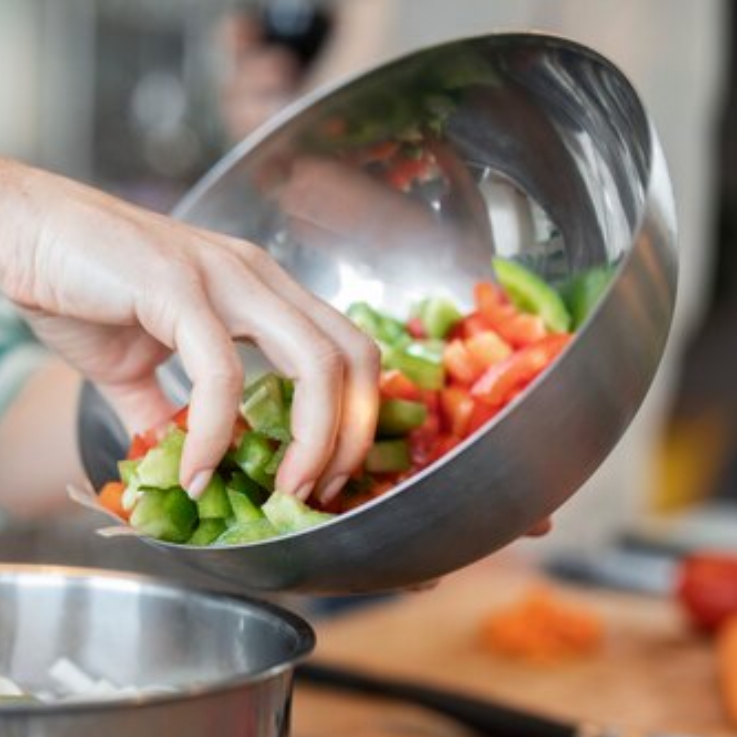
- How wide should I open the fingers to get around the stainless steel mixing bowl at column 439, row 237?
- 23.0 centimetres
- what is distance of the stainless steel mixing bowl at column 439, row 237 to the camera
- 93.3 centimetres
